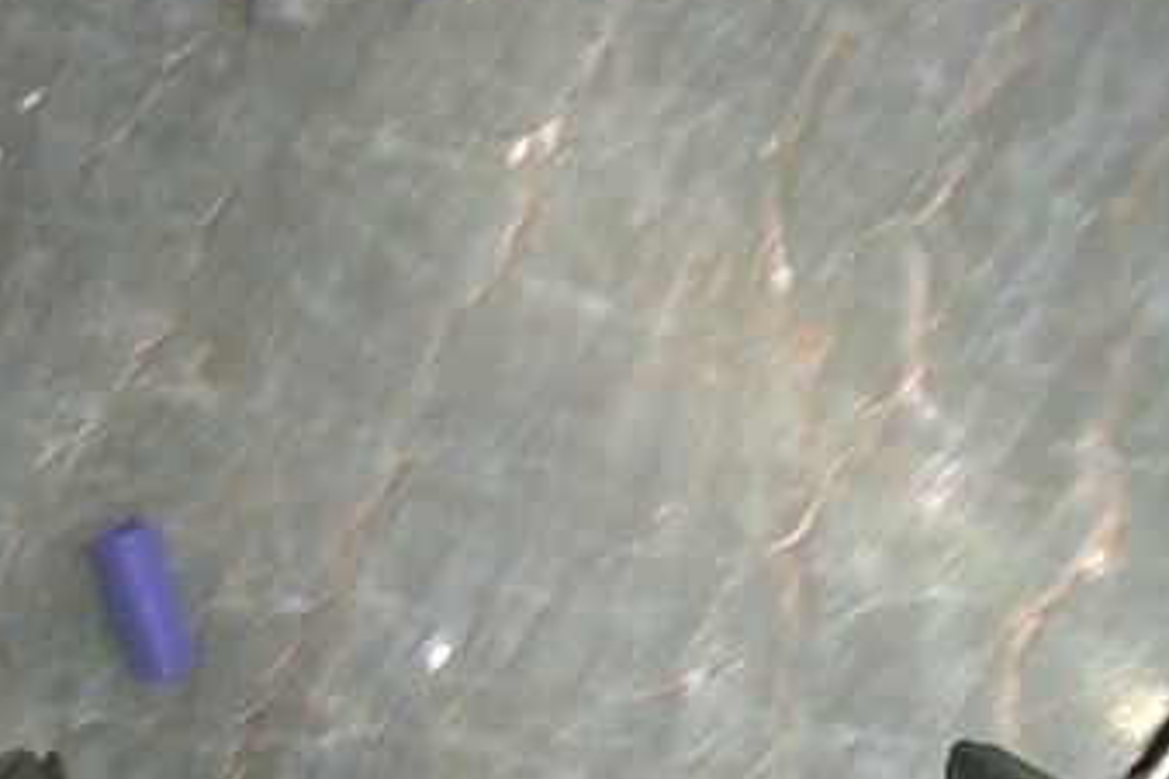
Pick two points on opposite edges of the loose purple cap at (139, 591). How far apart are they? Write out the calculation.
Physical size: about 3.3 cm
Edges: (119, 519), (165, 679)
Size in pixels = sqrt((165 - 119)^2 + (679 - 519)^2) = 166 px
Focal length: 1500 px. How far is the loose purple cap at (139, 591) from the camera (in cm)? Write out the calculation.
Depth = focal length * physical size / size in pixels = 1500 * 3.3 / 166 = 29.8 cm
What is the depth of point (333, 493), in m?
0.31
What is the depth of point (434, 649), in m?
0.32
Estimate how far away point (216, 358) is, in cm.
29.8
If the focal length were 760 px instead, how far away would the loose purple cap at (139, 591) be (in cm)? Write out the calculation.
Depth = focal length * physical size / size in pixels = 760 * 3.3 / 166 = 15.1 cm
